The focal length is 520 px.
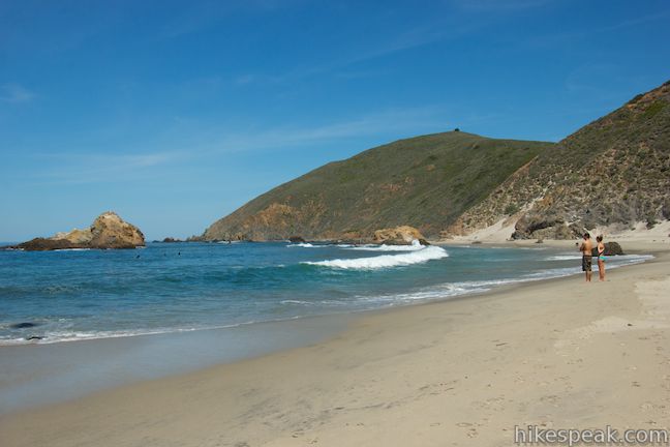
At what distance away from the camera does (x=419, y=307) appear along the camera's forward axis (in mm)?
12773

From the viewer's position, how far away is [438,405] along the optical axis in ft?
15.6

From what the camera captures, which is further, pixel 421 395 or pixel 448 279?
pixel 448 279

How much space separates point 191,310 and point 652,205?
1750 inches

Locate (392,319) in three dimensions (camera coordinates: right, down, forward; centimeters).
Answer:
(124, 207, 1120)

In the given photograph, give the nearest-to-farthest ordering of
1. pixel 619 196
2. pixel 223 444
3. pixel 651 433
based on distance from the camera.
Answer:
pixel 651 433 < pixel 223 444 < pixel 619 196

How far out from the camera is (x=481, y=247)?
52.4 m

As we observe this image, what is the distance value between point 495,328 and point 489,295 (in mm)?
6108

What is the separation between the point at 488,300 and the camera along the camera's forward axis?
12992mm

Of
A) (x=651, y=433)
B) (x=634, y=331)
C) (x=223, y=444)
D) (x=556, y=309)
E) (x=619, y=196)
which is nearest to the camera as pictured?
(x=651, y=433)

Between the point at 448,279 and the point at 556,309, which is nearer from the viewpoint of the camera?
the point at 556,309

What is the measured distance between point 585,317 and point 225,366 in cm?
592

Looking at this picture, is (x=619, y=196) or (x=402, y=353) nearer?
(x=402, y=353)

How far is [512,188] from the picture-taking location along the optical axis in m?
74.8

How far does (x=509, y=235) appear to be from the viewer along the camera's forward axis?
207 ft

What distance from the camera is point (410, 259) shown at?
36562mm

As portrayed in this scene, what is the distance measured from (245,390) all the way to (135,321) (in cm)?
739

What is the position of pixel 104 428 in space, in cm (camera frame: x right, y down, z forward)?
(-225, 200, 506)

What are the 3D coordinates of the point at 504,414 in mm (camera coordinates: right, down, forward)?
(1419, 1601, 4348)

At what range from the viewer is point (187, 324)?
11758mm

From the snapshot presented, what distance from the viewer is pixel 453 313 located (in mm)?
11320

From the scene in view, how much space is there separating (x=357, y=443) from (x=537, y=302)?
8.52 meters

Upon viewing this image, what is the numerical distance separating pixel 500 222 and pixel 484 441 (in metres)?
68.7
